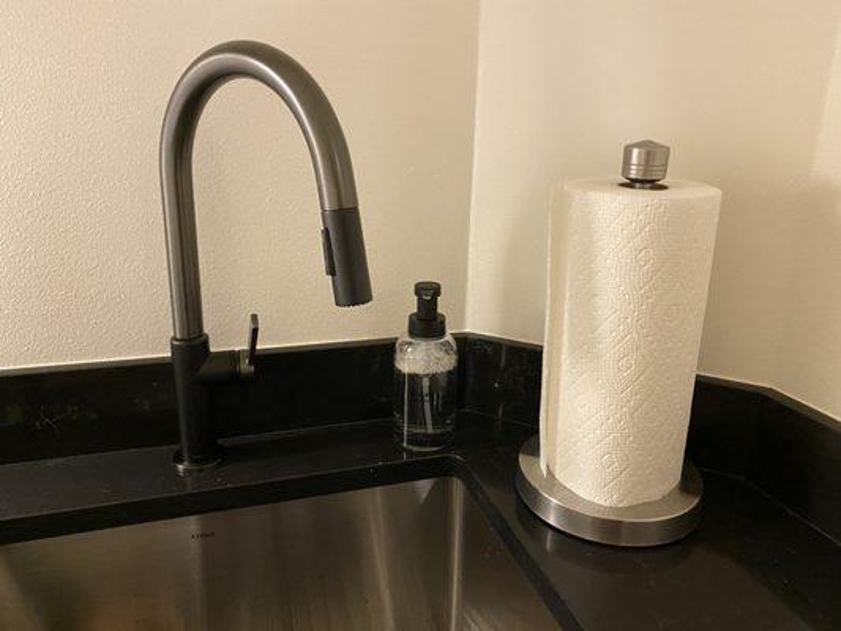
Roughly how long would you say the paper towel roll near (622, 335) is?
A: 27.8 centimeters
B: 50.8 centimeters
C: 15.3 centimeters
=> A
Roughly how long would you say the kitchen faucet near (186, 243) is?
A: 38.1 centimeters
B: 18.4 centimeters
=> A
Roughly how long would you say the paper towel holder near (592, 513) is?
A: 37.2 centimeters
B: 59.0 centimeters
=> A
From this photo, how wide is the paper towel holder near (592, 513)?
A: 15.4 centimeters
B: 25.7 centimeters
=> A
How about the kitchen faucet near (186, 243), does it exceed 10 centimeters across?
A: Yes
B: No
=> A
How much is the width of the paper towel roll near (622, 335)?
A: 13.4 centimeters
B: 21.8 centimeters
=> A
